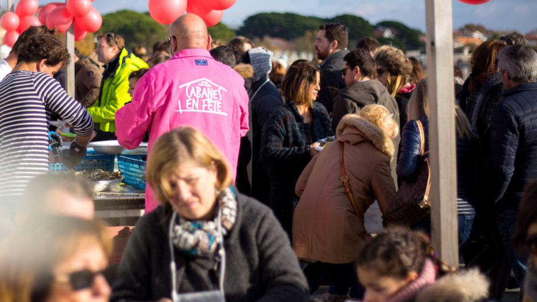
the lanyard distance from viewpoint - 2.15 m.
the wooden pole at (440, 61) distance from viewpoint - 2.61 m.
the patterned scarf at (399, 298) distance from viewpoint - 2.10 m.
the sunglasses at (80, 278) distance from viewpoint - 1.64 m.
